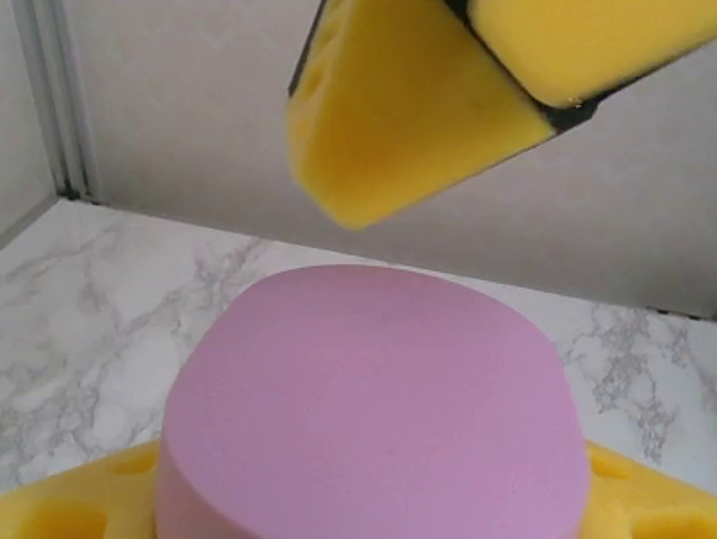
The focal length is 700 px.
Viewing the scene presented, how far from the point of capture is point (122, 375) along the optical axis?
0.55 metres

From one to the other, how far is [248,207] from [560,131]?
0.65m

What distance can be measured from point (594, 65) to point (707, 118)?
2.014 ft

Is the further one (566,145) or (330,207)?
(566,145)

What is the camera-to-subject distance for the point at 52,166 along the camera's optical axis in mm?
776

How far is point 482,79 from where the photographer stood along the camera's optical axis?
0.14 m

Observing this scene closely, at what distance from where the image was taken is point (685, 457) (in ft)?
1.68

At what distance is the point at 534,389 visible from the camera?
0.216 feet

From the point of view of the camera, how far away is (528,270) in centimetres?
73.9

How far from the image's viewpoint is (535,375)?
0.224 feet

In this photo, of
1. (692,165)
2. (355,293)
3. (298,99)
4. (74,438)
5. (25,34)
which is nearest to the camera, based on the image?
(355,293)

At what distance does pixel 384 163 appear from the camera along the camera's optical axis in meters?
0.12

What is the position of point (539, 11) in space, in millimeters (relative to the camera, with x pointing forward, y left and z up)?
(72, -19, 27)

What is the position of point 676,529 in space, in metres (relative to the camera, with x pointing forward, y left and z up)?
(0.065, -0.030, -0.024)

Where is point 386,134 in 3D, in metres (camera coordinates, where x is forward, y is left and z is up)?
(0.127, -0.005, 0.025)

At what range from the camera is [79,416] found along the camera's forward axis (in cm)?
51.1

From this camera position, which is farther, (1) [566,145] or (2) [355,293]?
(1) [566,145]

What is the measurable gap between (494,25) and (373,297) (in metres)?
0.03

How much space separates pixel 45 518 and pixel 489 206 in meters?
0.67

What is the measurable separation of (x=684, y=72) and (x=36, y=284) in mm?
601

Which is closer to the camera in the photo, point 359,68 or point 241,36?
point 359,68

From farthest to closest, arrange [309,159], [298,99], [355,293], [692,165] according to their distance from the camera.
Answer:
[692,165]
[298,99]
[309,159]
[355,293]

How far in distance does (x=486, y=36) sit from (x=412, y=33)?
6.3 cm
